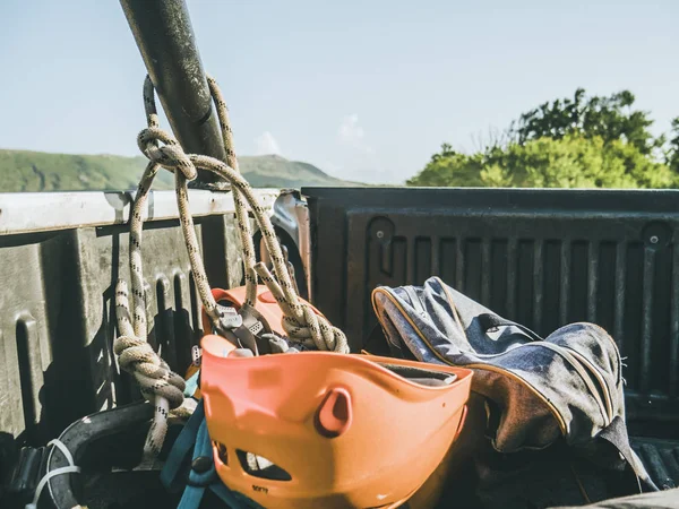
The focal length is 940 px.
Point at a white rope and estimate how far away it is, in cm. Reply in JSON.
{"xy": [222, 320], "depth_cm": 102.4}
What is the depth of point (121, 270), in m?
1.049
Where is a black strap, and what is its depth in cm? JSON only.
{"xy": [625, 450], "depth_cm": 92.4}
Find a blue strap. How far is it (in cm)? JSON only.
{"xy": [181, 450], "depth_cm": 91.7}
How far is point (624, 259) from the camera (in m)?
1.248
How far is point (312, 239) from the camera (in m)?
1.374
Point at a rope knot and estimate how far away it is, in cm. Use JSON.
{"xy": [144, 359], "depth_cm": 96.2}
